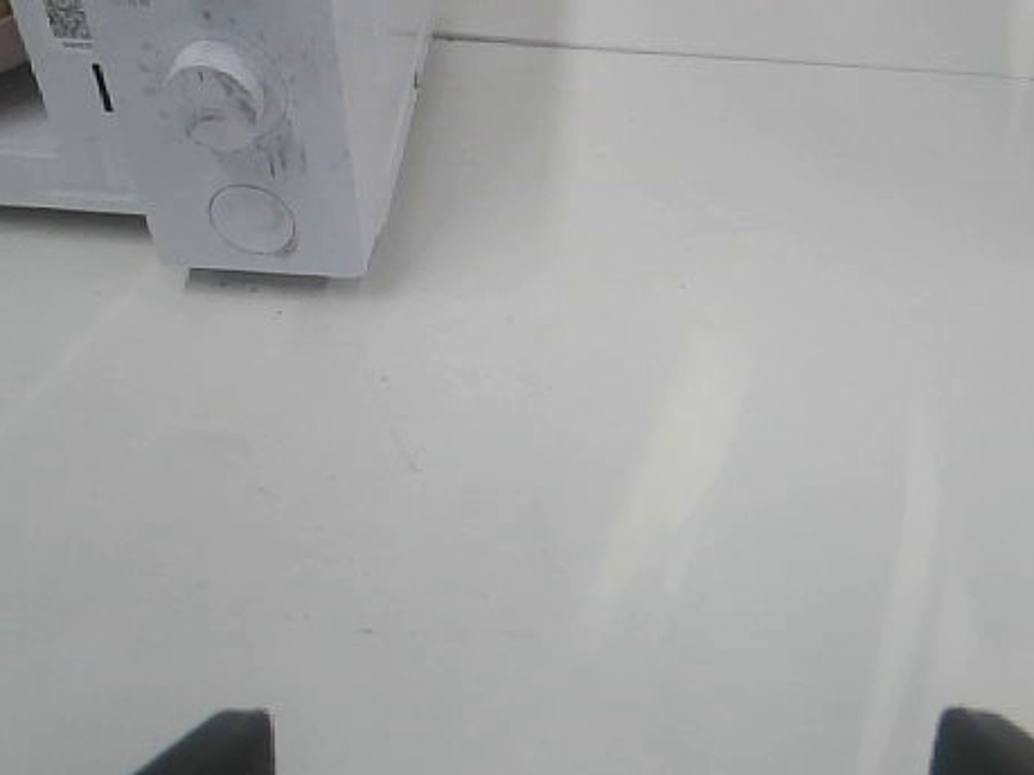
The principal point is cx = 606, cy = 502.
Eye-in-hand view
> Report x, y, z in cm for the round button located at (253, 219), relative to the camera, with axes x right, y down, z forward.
[-15.2, -11.9, 48.7]
